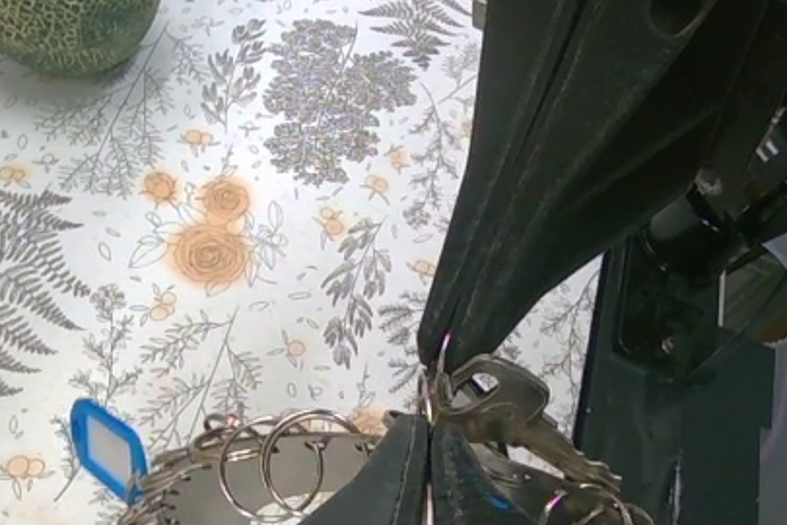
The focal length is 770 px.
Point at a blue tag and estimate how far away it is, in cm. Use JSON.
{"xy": [107, 444], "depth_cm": 37.3}
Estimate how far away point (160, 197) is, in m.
0.453
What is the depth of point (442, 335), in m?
0.154
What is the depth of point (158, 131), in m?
0.476
